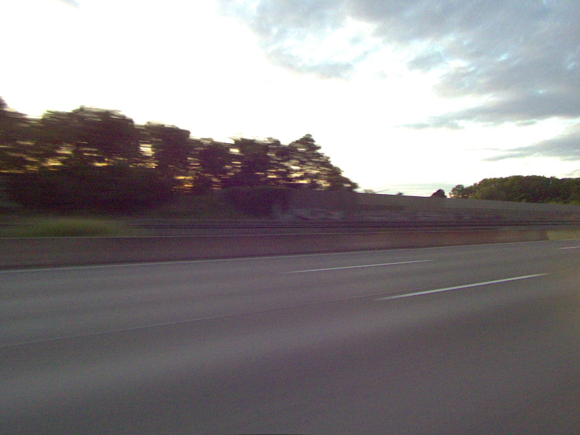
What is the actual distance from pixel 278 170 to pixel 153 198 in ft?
64.5

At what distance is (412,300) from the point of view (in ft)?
22.4

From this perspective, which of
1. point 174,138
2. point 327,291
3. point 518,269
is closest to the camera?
point 327,291

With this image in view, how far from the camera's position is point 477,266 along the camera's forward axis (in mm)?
11925

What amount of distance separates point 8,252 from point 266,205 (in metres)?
33.7

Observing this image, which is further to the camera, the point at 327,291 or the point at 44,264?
the point at 44,264

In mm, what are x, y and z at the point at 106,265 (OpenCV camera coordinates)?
(-5656, 1410, 10721)

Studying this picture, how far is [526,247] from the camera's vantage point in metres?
20.2

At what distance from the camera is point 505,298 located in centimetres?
732

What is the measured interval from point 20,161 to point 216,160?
21737 mm

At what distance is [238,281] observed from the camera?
841 cm

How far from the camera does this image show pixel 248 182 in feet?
158

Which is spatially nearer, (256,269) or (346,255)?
(256,269)

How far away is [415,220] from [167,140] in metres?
36.9

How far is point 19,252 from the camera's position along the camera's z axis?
9916mm

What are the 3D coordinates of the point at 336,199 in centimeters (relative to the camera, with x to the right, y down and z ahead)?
(598, -224, 4659)

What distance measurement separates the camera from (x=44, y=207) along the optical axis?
31263 millimetres

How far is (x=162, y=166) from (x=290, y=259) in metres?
30.6

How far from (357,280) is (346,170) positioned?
182ft

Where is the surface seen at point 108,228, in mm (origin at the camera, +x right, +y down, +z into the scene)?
(-6889, 411, 13156)

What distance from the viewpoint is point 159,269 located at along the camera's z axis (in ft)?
32.7

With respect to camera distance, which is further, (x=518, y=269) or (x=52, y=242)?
(x=518, y=269)

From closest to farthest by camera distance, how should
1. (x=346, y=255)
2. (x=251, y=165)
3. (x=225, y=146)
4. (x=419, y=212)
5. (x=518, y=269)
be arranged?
(x=518, y=269) → (x=346, y=255) → (x=251, y=165) → (x=225, y=146) → (x=419, y=212)
